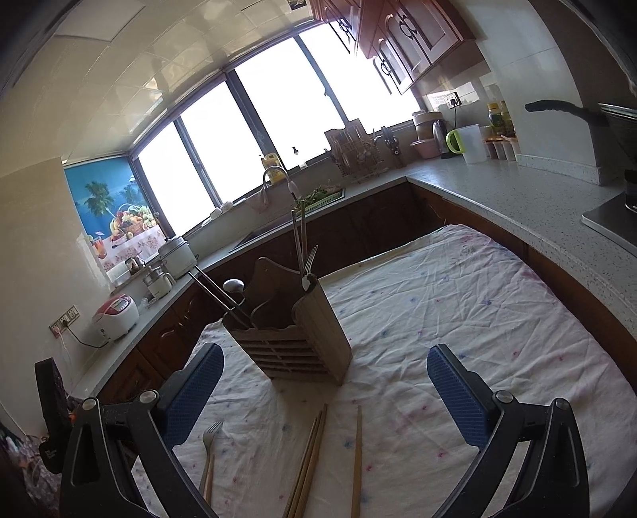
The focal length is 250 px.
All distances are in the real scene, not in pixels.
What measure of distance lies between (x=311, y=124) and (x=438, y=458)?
2.066 m

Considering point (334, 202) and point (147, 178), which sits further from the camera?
point (147, 178)

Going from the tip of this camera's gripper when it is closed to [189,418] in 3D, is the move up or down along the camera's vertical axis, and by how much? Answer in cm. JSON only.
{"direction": "down", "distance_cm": 1.8}

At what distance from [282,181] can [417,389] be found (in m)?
1.733

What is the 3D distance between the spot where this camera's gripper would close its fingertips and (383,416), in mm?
185

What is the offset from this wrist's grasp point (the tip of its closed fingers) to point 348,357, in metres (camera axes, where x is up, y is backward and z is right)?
(-0.086, -0.215, 0.035)

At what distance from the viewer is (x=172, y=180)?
196.0 cm

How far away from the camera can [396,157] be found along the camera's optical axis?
1427mm

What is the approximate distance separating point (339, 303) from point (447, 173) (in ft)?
2.418

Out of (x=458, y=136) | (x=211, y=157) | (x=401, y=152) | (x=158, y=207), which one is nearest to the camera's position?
(x=458, y=136)

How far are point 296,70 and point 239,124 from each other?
67.4 cm

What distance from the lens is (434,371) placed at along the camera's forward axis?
0.321ft

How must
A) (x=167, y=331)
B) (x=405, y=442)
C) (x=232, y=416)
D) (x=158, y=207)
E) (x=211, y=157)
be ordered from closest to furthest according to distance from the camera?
(x=405, y=442), (x=232, y=416), (x=167, y=331), (x=211, y=157), (x=158, y=207)

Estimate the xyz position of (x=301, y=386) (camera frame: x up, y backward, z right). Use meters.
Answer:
(-0.171, -0.343, -0.034)

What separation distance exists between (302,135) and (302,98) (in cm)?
33.7

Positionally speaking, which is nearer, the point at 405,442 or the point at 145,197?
the point at 405,442

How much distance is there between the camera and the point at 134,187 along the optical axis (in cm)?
181.3

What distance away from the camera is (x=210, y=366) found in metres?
0.093

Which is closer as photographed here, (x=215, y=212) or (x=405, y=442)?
(x=405, y=442)

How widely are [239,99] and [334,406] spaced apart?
225.3 cm

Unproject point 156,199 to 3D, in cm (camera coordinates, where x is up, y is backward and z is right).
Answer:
(77.3, -203.5, -173.6)

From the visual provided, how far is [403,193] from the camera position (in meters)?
1.181

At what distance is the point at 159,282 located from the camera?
4.537ft

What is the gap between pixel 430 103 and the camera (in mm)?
1408

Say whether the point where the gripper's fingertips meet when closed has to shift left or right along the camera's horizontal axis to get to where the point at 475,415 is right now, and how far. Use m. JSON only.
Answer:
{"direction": "right", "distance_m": 0.050}

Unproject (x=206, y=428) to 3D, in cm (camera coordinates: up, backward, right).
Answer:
(-26.6, -32.5, -20.1)

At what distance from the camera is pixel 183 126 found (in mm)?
1724
